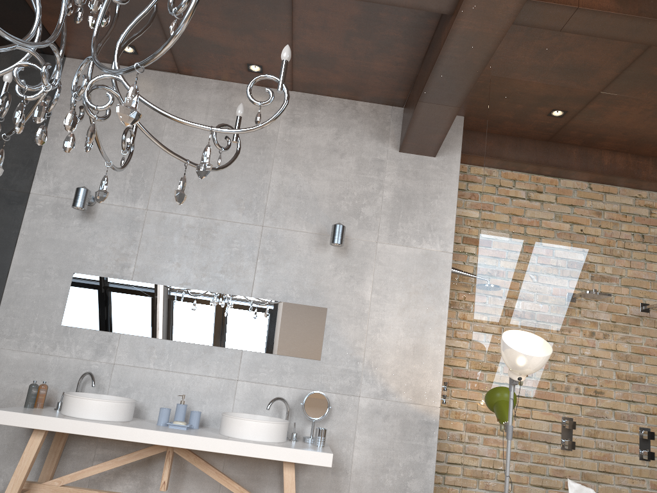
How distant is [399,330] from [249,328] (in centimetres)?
108

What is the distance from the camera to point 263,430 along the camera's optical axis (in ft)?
11.4

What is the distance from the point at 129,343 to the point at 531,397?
2.70 metres

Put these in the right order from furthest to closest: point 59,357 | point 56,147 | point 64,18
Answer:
point 56,147
point 59,357
point 64,18

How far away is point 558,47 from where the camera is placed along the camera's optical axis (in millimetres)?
3542

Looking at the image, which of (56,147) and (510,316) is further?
(56,147)

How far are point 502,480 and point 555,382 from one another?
2.20 feet

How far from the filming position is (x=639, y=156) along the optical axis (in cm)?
387

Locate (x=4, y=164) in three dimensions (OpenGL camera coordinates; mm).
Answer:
(-2174, 549, -3821)

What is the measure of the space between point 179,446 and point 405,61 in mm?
2871

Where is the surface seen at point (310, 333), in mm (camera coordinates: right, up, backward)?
(-127, -625, -4088)

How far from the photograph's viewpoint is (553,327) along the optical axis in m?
3.56

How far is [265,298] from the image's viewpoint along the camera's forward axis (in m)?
4.13

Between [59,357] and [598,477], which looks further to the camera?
[59,357]

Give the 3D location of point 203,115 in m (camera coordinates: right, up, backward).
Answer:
(-0.97, 1.01, -4.42)

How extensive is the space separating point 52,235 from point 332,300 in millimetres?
2093

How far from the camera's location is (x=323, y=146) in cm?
442

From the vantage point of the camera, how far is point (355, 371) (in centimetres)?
405

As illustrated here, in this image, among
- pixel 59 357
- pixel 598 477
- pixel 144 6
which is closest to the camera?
pixel 598 477

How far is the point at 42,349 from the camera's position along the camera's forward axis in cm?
396

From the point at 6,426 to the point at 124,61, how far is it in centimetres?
277

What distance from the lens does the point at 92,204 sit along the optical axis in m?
4.18

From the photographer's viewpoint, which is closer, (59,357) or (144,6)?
(144,6)
